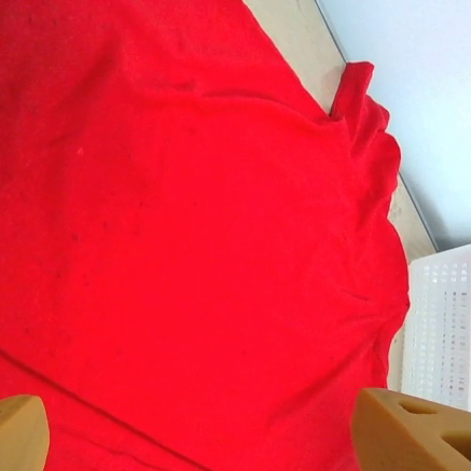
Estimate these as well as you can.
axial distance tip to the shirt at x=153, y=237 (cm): 19.3
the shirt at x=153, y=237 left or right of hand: left
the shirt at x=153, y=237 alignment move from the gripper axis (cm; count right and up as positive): -2.8, -4.2
